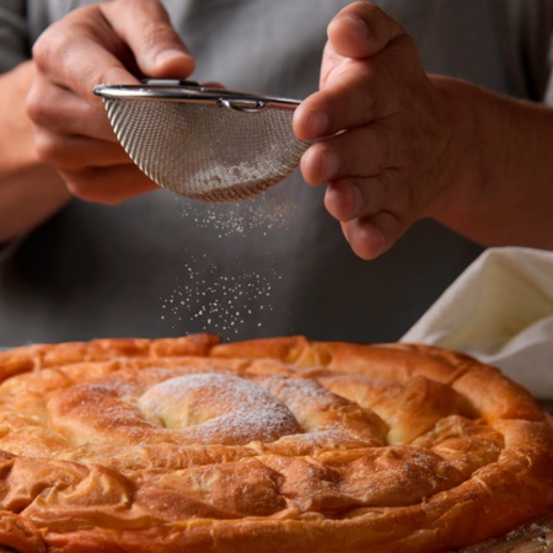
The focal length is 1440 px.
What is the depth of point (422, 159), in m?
0.725
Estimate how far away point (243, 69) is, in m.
1.041
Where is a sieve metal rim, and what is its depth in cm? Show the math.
Pixel: (194, 95)
Endpoints: (96, 87), (300, 102)
Apparent size = √((300 − 96)² + (102 − 87)²) = 205 px
Physical size ≈ 9.5 cm
Distance from the camera = focal length × physical size / apparent size = 1440 × 9.5 / 205 = 66.7 cm
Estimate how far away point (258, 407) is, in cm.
69.5
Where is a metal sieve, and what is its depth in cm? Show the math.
Pixel: (205, 137)
Endpoints: (95, 92), (299, 159)
Apparent size = √((299 − 95)² + (159 − 92)²) = 215 px
Physical size ≈ 10.8 cm
Distance from the camera = focal length × physical size / apparent size = 1440 × 10.8 / 215 = 72.3 cm
